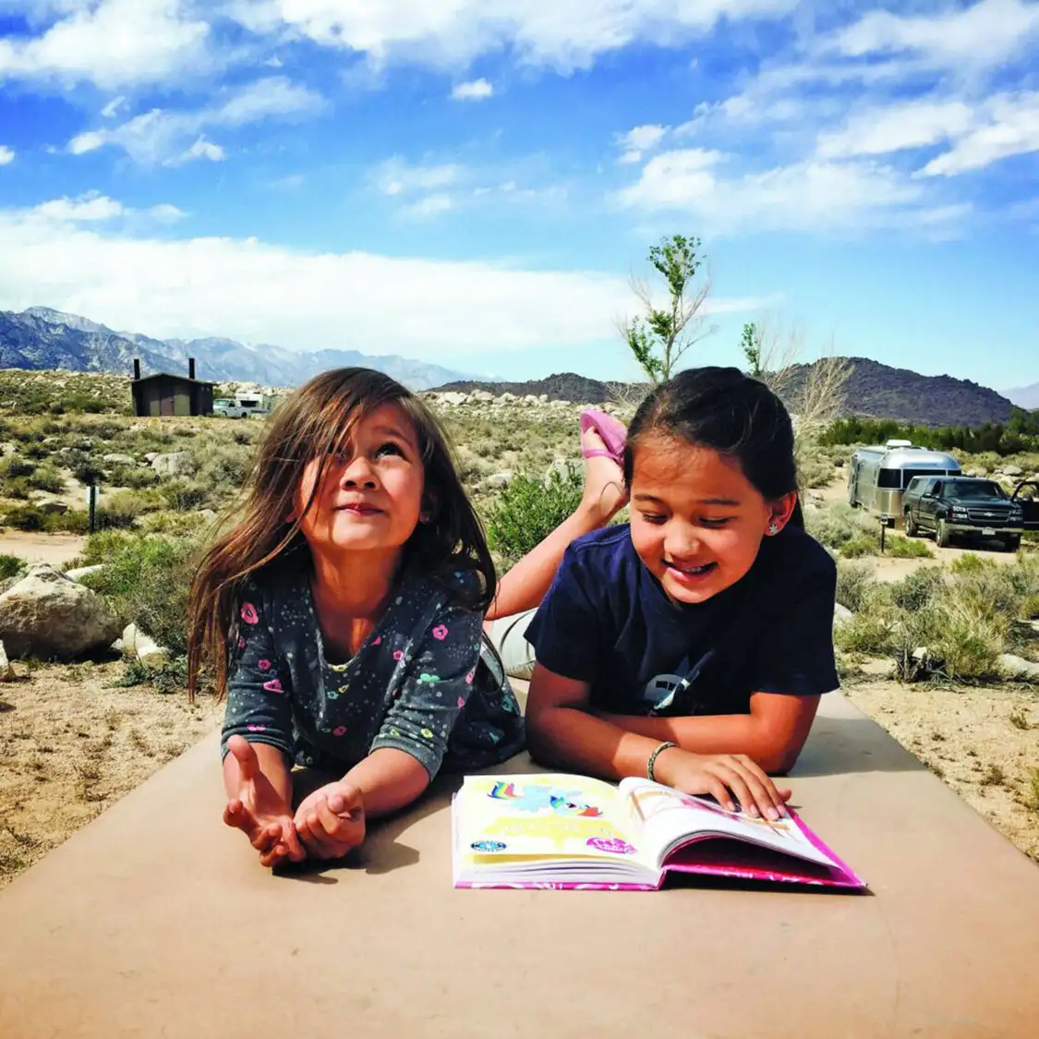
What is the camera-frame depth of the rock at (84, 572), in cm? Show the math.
Opposite edges: (65, 576), (104, 566)
True size across the view ≈ 36.5 cm
Size in pixels = √((104 - 65)² + (576 - 566)²) = 40 px
Focal length ≈ 970 px
Distance from the camera = focal length × true size / size in pixels = 970 × 36.5 / 40 = 885.1 cm
